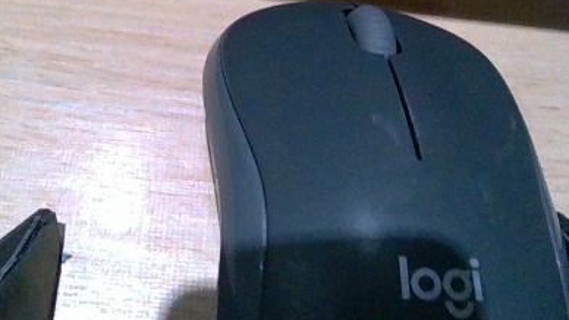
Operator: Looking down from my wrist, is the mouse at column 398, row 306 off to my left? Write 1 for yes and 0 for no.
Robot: 0
